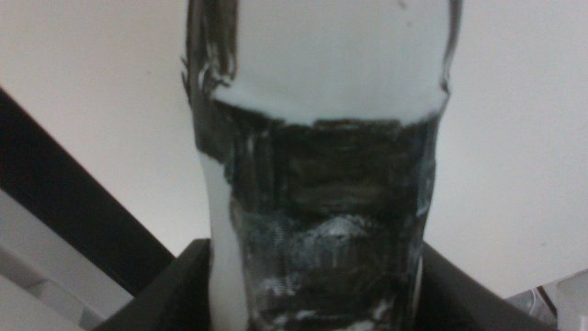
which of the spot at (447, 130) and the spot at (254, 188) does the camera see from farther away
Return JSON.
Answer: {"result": "spot at (447, 130)"}
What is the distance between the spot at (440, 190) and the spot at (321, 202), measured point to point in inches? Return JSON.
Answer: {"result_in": 4.4}
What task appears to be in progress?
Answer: The gripper appears to be grasping or holding a white and black object.
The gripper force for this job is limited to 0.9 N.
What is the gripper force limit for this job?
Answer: 0.9 N
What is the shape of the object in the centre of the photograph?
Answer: The object appears roughly cylindrical.
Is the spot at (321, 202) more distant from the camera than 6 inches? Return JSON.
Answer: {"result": false}
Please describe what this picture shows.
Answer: The picture shows a close view of a roughly cylindrical white object with an uneven black coating over part of it, situated between dark gripper fingers, with a broad white surface behind it.
